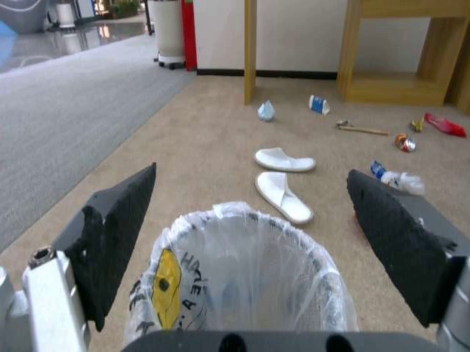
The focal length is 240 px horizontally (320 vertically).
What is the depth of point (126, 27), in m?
5.113
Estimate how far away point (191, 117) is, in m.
1.441
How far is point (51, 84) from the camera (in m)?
2.116
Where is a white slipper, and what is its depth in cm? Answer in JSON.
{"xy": [271, 184], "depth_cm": 84.9}
